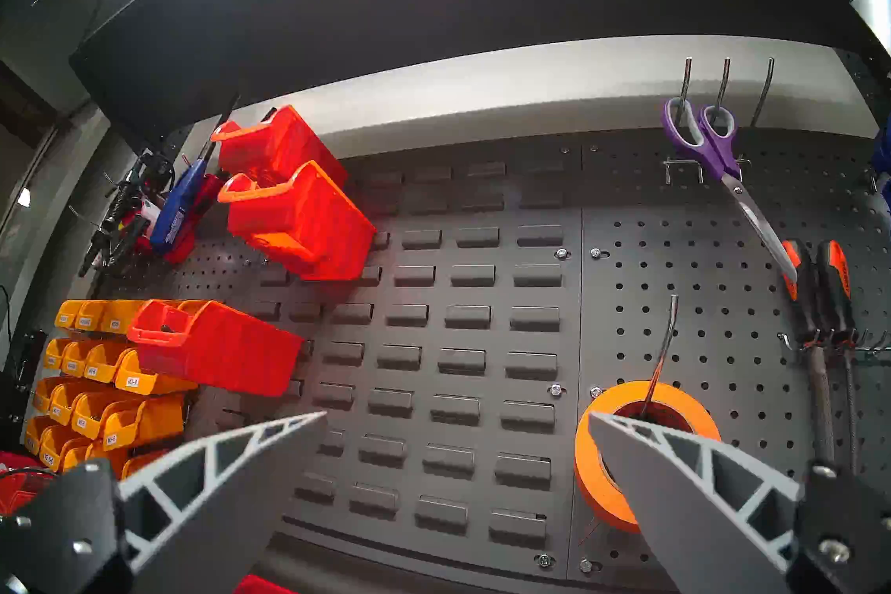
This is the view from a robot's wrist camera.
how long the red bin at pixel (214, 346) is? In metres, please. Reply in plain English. 0.176 m.
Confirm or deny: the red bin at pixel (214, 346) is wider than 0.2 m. No
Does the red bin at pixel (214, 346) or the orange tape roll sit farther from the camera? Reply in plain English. The red bin lies farther out.
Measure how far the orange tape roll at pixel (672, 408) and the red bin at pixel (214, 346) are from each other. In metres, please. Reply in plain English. Around 0.410 m.
